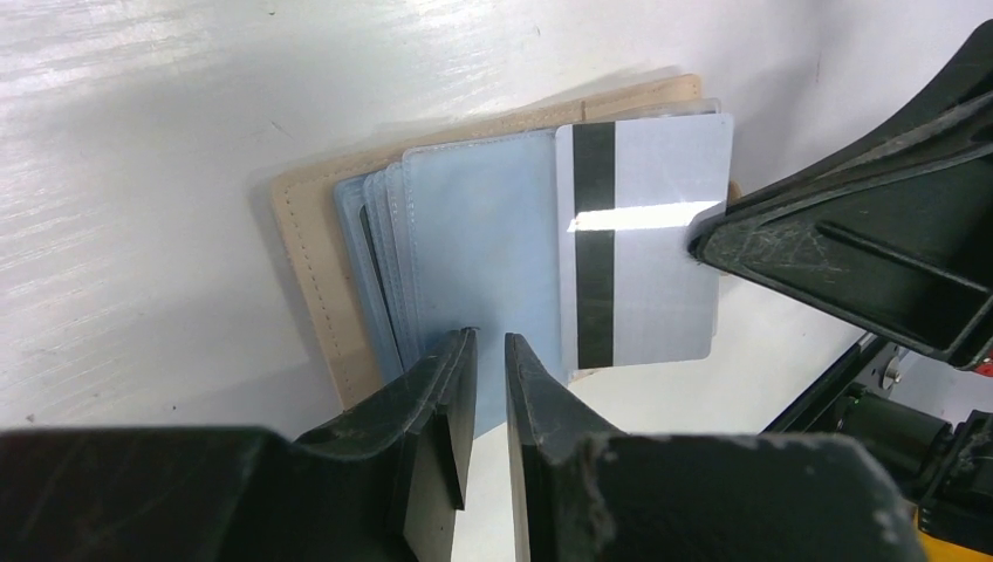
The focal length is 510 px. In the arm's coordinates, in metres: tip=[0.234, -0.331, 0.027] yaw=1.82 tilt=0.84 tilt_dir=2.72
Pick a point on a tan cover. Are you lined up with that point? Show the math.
Tan cover: at (301, 187)
Spot straight below the gripper: (454, 324)
Error right in the picture: about -0.044 m
Error up in the picture: about 0.046 m
Picture right, in the arm's axes = (cos(yaw), sin(yaw)) = (cos(1.82), sin(1.82)) = (-0.247, 0.969)
Picture up, in the arm's axes = (-sin(yaw), cos(yaw)) = (-0.969, -0.247)
Move = error right * picture right + error up * picture up = -0.044 * (-0.247, 0.969) + 0.046 * (-0.969, -0.247) = (-0.034, -0.054) m
Target = tip + move = (0.234, -0.331) + (-0.034, -0.054) = (0.200, -0.385) m
Length of the move = sqrt((-0.034)^2 + (-0.054)^2) = 0.064 m
Lined up (within 0.02 m)? 0.064 >= 0.02, so no
